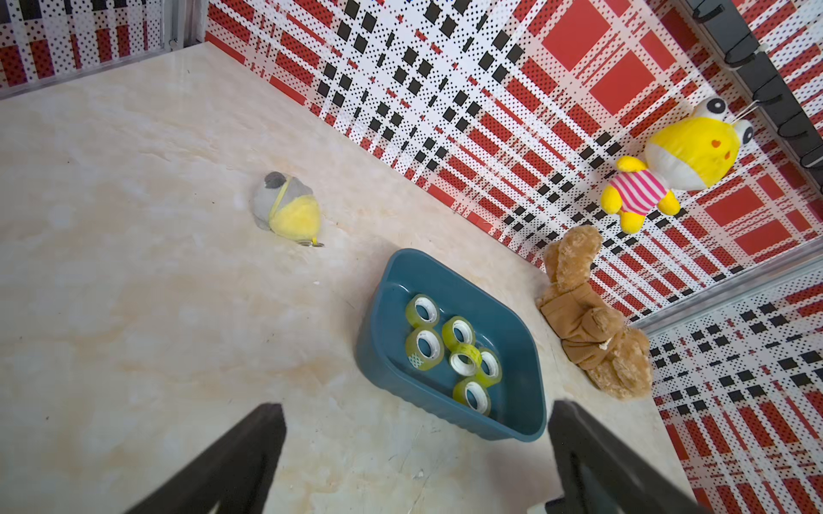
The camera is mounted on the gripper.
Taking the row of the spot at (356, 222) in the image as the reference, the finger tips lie below it.
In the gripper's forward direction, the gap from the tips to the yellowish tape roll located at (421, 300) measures 27 cm.
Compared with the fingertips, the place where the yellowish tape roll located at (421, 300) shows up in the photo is higher.
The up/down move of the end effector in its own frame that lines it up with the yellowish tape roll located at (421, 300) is 15 cm down.
